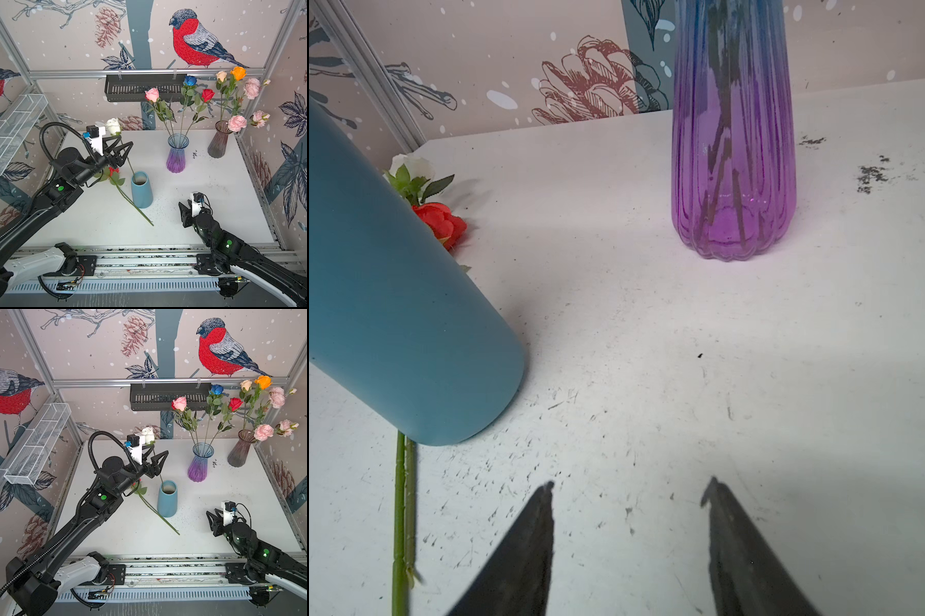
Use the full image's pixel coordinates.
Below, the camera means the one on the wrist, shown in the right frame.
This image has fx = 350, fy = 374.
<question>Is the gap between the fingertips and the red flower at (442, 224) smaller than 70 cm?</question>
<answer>Yes</answer>
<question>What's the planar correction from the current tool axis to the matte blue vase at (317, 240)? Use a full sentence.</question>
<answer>The alignment correction needed for the matte blue vase at (317, 240) in the gripper's own frame is 13.4 cm left and 4.3 cm up.</answer>
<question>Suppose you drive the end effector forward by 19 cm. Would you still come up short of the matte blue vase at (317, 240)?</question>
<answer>No</answer>
